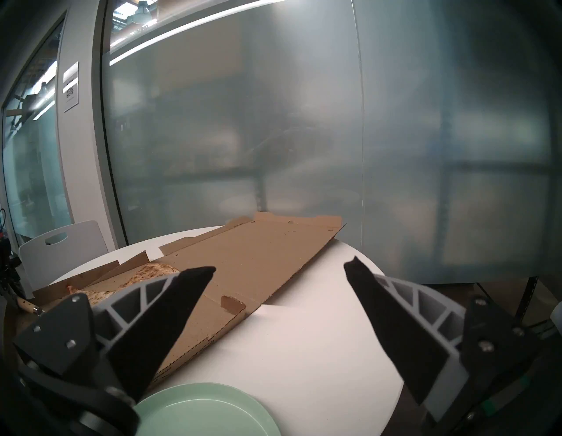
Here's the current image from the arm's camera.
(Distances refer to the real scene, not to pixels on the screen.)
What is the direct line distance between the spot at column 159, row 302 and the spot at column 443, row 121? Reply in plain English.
It's about 37.1 inches.
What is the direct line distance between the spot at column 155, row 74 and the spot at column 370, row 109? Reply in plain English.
It's about 39.1 inches.
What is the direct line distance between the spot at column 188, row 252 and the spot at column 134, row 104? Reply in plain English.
It's about 35.0 inches.
